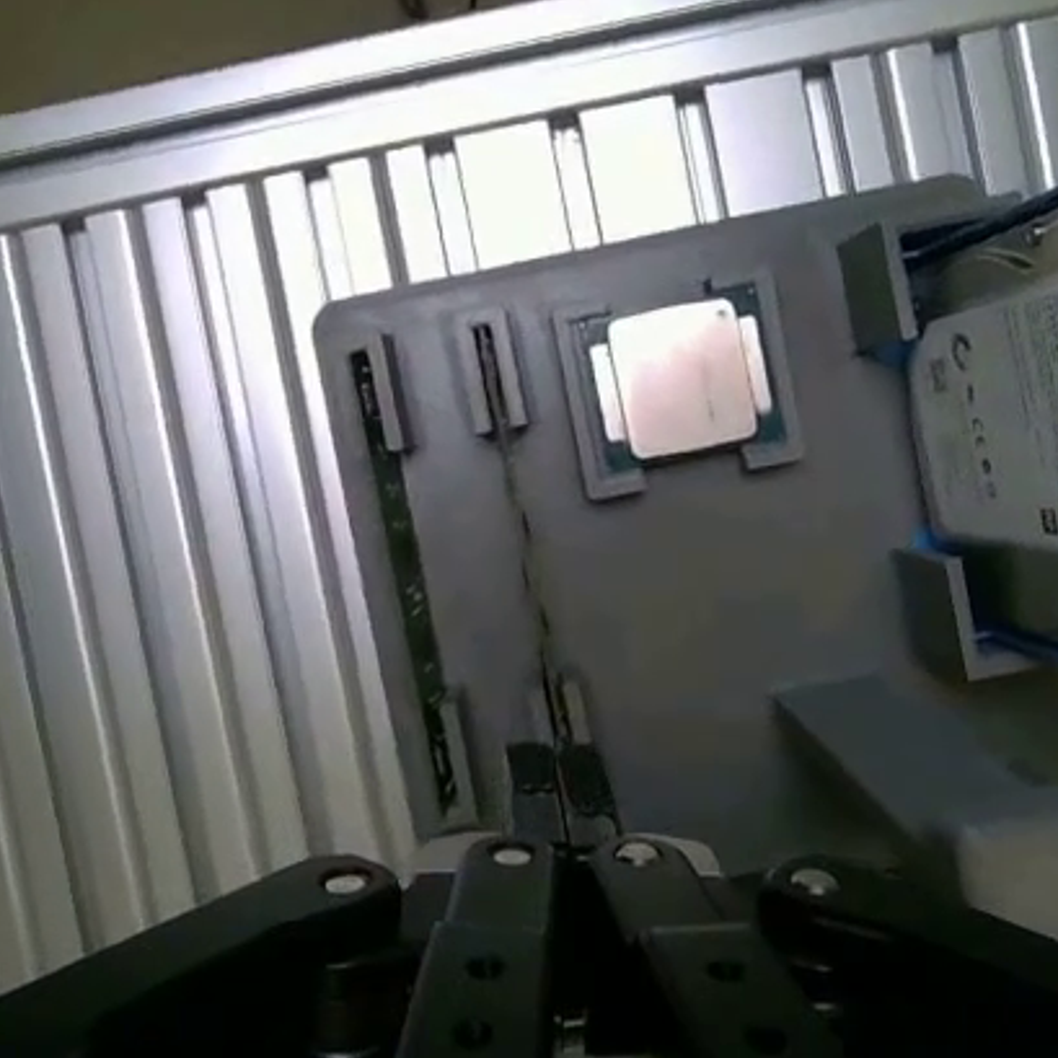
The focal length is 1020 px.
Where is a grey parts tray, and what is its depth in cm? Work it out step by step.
Location: (715, 580)
Opposite edges: (373, 618), (919, 513)
Size in pixels = √((919 - 373)² + (618 - 513)²) = 556 px
Real size ≈ 16.9 cm
Depth = focal length · real size / size in pixels = 1020 · 16.9 / 556 = 31.0 cm
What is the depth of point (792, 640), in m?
0.308
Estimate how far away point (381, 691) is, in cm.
32.3
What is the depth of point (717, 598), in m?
0.309
